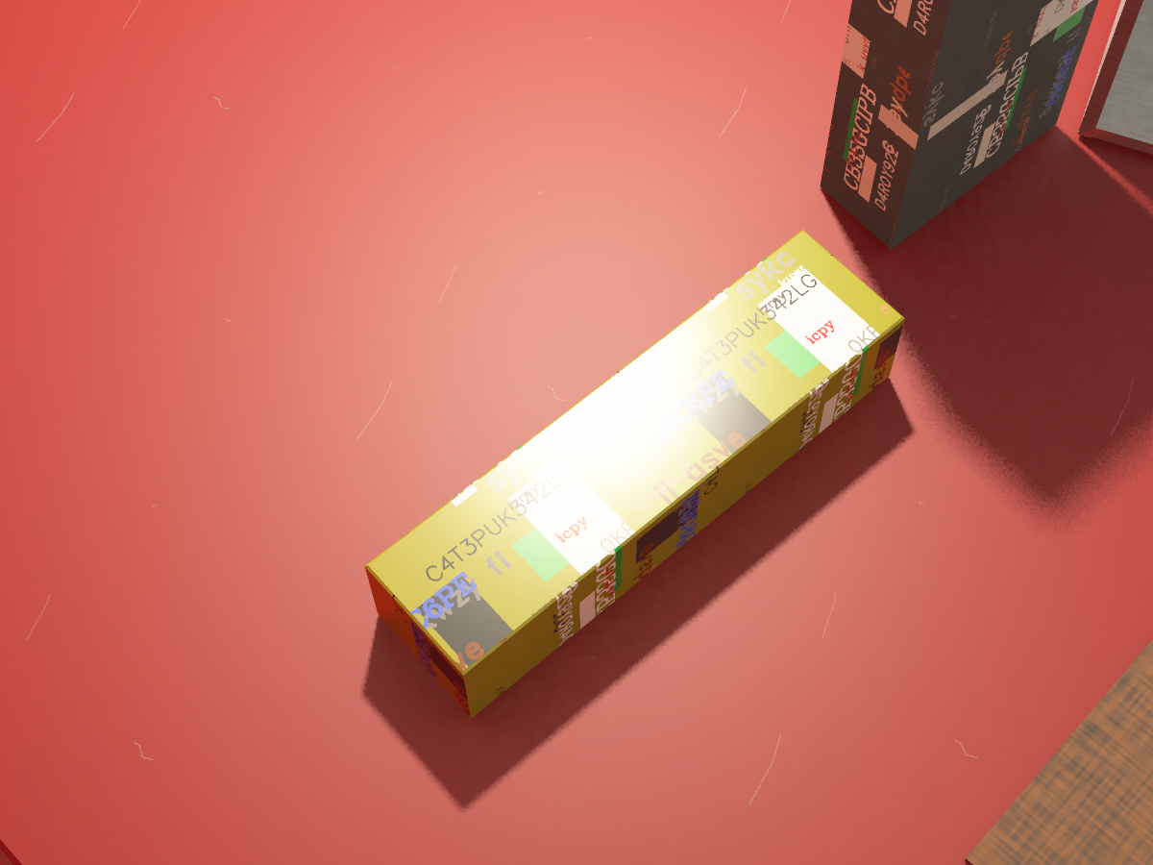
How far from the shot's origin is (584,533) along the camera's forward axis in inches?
22.26

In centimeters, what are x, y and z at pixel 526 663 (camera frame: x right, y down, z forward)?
(-1.6, 7.3, 57.7)

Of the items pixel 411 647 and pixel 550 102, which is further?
pixel 550 102

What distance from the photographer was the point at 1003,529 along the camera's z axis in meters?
0.61

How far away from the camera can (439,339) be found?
2.119ft

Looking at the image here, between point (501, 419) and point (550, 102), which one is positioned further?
point (550, 102)

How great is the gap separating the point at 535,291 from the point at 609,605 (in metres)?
0.12

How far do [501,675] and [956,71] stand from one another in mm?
241

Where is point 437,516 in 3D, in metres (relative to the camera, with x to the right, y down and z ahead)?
(-0.043, 0.026, 0.569)

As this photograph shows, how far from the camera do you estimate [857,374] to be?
60.9 cm

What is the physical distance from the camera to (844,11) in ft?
2.35

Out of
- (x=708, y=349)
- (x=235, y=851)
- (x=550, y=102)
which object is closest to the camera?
(x=235, y=851)

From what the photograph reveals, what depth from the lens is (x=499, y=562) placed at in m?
0.56

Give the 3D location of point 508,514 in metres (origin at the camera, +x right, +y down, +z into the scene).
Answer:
(-0.021, 0.026, 0.569)

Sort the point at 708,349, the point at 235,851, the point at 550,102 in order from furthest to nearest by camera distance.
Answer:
the point at 550,102
the point at 708,349
the point at 235,851

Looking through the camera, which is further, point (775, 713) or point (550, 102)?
point (550, 102)

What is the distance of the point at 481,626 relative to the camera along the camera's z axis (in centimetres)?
55.1

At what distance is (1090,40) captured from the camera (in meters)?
0.71

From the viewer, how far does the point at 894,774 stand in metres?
0.57

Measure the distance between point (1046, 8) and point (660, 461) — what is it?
0.20m

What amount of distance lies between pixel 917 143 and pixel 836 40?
0.12 m

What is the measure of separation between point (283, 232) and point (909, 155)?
0.23 m

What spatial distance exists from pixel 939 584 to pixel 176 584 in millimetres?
251
